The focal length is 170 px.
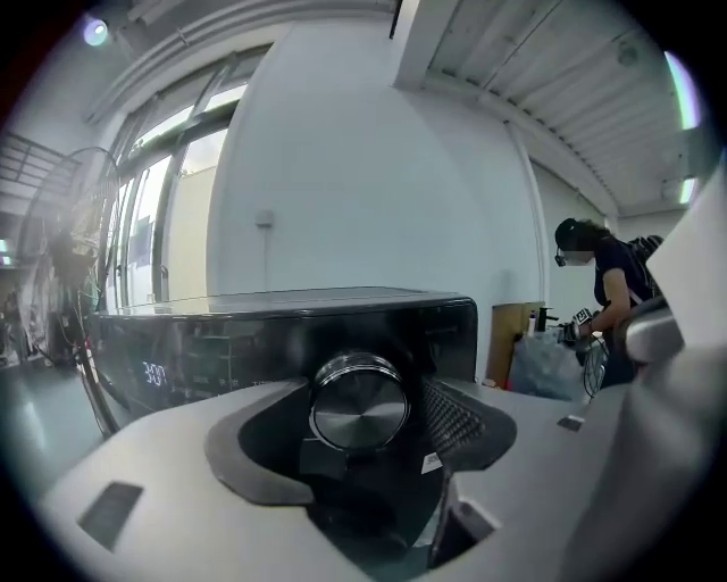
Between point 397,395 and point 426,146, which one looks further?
point 426,146

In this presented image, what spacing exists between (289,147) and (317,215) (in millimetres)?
493

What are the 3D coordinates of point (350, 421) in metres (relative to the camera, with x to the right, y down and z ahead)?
(-0.009, 0.087, 0.100)

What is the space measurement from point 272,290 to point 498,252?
1.38 m

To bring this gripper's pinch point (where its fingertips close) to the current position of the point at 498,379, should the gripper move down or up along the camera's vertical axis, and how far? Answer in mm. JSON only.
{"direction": "down", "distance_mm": 573}

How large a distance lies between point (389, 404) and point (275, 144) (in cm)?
127.5

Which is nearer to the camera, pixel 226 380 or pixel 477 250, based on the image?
pixel 226 380

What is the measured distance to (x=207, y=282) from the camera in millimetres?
754

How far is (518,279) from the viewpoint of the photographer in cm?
98.1

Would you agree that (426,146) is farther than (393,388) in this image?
Yes

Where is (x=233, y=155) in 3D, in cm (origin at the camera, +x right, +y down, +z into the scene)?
(-80.0, -84.9, 73.3)

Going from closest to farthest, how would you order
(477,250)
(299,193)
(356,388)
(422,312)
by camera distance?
1. (356,388)
2. (422,312)
3. (299,193)
4. (477,250)

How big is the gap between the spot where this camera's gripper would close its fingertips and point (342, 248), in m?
0.79

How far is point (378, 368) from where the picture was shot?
10.3 cm

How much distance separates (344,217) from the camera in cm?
83.5

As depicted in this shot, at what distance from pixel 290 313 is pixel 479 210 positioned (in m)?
1.26

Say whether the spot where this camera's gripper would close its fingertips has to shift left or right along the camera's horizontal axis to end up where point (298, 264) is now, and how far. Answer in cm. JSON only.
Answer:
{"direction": "left", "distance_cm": 33.5}

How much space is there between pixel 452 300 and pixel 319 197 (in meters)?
0.91

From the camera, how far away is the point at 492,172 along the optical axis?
92.0 cm

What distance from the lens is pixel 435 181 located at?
2.867 feet

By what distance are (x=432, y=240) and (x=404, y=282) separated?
11.26 inches

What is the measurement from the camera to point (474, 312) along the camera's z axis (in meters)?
0.13

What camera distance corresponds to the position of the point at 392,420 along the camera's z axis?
0.339 ft

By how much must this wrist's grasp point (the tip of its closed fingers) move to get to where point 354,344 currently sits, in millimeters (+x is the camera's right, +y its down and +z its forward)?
(-14, -17, 6)

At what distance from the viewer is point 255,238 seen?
79.1 cm

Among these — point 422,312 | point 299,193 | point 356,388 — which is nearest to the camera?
point 356,388

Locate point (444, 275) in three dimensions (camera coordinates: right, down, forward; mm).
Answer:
(458, -95, 910)
